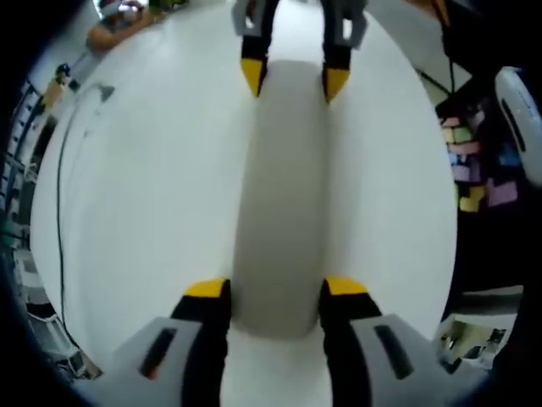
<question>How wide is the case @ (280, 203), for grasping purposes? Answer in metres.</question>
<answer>Somewhere near 0.055m.</answer>
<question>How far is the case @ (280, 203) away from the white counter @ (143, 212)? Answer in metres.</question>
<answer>Looks like 0.129m.</answer>
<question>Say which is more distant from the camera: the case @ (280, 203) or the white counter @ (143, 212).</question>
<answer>It would be the white counter.</answer>
